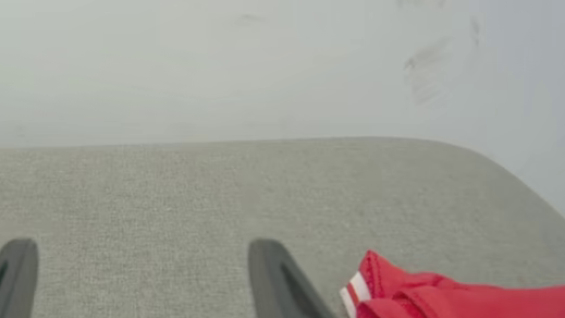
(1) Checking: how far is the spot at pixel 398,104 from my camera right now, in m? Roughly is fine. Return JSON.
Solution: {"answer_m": 0.70}
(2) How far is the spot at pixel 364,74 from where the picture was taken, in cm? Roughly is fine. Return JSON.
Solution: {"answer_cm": 67}
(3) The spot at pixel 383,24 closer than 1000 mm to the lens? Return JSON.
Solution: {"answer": true}
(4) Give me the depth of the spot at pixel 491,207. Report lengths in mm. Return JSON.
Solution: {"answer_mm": 435}
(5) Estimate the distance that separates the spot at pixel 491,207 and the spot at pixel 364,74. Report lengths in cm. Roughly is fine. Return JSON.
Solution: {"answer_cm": 28}
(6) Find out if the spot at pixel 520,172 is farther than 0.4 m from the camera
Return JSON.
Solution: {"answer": true}
